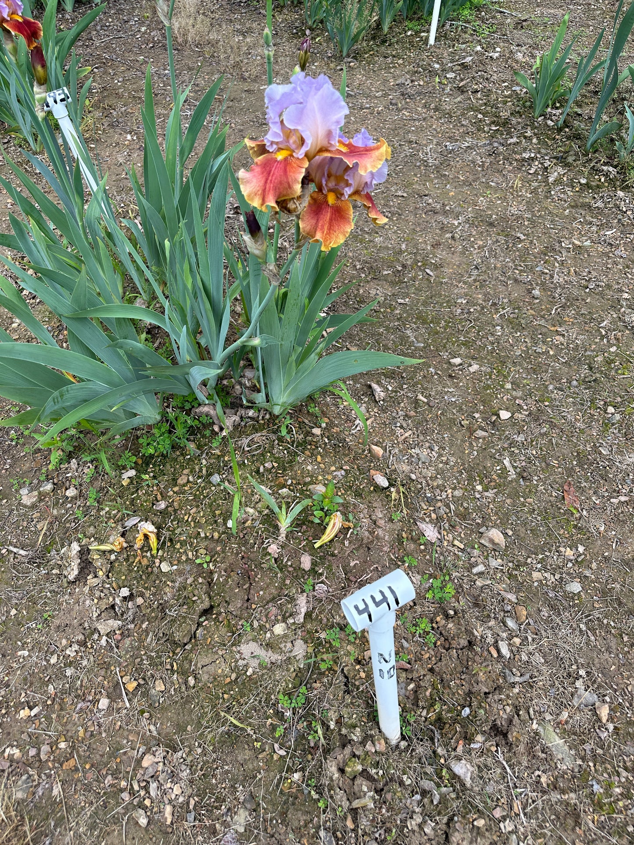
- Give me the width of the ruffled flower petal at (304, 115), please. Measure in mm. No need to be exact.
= 79
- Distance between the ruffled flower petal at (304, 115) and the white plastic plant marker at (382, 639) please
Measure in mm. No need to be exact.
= 477
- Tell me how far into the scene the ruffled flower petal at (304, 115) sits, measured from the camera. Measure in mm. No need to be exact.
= 534
